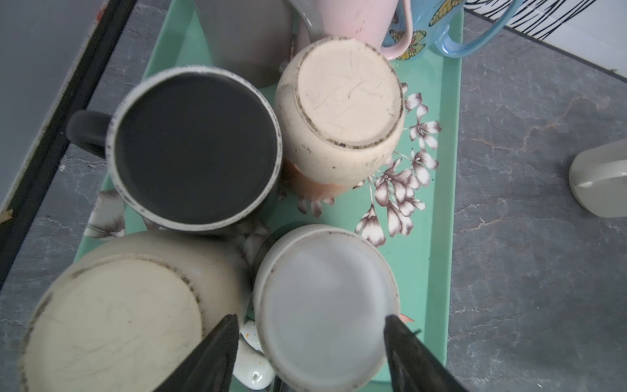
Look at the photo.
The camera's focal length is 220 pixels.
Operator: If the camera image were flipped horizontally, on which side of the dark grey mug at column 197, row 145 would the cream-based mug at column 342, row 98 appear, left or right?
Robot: Left
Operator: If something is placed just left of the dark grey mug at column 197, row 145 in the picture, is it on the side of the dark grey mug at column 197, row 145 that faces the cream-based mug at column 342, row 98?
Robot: No
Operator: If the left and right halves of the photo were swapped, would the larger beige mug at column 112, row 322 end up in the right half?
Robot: Yes
